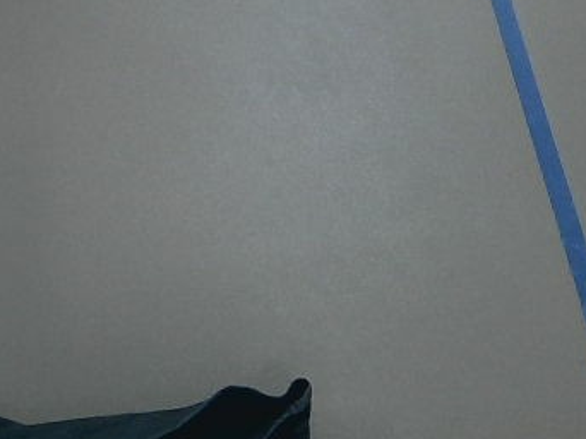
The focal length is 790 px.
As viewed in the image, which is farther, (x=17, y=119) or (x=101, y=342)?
(x=17, y=119)

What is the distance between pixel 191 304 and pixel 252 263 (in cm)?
3.3

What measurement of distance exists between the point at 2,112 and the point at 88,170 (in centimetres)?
5.4

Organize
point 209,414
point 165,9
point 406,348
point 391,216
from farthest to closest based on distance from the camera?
1. point 165,9
2. point 391,216
3. point 406,348
4. point 209,414

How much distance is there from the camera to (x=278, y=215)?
362 mm

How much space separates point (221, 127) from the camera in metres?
0.378

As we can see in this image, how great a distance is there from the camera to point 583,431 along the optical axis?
33.6cm

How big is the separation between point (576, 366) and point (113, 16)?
270 mm

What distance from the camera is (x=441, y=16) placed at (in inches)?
16.23

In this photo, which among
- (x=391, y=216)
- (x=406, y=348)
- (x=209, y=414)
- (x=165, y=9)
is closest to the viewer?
(x=209, y=414)

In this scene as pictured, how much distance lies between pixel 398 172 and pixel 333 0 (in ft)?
0.331

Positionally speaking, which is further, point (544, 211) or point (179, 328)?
point (544, 211)

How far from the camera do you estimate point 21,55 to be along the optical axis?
0.384 m

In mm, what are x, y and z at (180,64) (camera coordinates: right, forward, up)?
(-56, 390, 77)

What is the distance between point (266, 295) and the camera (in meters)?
0.347

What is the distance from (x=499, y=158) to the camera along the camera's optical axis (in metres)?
0.382

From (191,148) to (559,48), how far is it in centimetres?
18.9

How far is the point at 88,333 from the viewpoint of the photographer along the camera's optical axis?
333mm

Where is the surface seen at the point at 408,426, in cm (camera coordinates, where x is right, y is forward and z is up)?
(4.6, 33.0, -8.4)

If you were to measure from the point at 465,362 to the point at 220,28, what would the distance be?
0.198 meters

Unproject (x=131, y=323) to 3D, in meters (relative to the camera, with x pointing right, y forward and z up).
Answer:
(-0.070, 0.337, -0.045)

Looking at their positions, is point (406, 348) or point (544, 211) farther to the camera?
point (544, 211)

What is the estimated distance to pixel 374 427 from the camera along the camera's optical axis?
1.079ft
